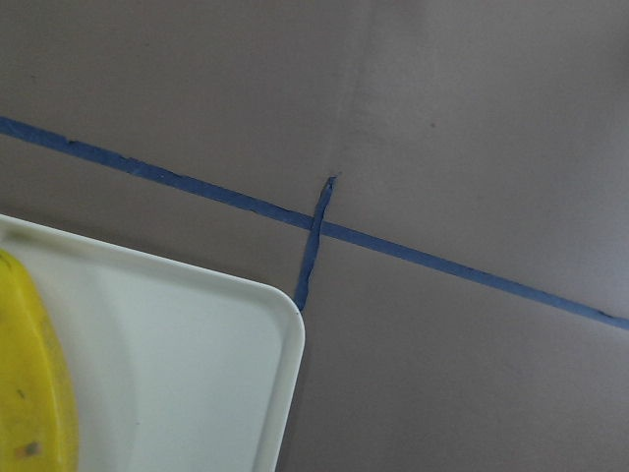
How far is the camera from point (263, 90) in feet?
1.069

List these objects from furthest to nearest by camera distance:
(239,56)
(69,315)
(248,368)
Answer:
1. (239,56)
2. (248,368)
3. (69,315)

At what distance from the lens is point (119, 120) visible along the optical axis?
0.944 feet

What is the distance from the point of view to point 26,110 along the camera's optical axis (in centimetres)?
26.9

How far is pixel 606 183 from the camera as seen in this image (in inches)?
17.58

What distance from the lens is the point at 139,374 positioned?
272 millimetres

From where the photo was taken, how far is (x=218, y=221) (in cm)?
30.3

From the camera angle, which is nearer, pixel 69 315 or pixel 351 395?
pixel 69 315

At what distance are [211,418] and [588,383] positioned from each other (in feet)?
1.088

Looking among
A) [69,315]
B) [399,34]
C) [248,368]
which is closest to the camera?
[69,315]

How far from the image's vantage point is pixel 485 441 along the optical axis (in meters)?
0.359

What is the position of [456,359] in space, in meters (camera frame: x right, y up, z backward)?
(0.111, -0.095, -0.358)

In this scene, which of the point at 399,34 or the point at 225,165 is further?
the point at 399,34

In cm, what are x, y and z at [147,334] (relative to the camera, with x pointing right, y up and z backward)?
(-10.1, -5.8, -27.6)

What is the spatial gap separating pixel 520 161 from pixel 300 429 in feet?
0.963

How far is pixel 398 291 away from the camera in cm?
34.6

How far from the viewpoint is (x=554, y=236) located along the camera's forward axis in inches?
16.22

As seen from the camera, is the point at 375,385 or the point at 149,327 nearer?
the point at 149,327

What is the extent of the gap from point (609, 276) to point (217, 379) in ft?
1.228

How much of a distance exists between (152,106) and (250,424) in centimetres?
21.4

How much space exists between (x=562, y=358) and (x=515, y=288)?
0.078 metres

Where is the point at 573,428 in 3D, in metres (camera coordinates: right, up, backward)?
(0.223, -0.164, -0.393)

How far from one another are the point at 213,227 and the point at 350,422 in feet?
0.540
